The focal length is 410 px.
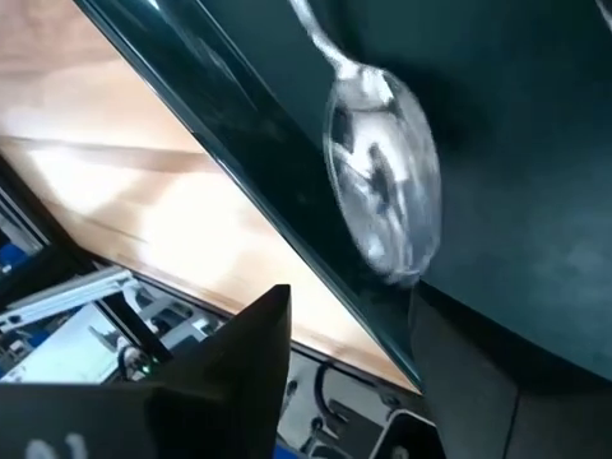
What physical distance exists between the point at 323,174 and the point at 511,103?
0.224 ft

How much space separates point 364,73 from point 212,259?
7.77 inches

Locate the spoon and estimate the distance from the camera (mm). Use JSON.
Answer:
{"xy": [381, 179], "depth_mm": 102}

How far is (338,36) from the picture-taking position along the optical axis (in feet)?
0.36

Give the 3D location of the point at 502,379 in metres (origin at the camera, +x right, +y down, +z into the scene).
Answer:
(0.029, 0.022, 0.061)

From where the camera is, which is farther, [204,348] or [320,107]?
[320,107]

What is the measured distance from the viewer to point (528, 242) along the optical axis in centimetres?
11.8

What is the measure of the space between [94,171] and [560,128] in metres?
0.29

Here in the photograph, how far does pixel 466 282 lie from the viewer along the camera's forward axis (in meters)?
0.14

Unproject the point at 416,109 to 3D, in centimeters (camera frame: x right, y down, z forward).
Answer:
(2.6, -2.9, 9.8)

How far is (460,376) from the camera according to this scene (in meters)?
0.07

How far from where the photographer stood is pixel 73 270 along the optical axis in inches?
19.26

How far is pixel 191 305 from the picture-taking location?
378mm

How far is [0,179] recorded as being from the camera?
0.42 meters

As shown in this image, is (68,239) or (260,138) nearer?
(260,138)

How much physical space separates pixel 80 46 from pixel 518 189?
193 millimetres

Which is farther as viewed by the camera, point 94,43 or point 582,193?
point 94,43

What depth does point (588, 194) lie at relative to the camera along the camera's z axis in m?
0.10
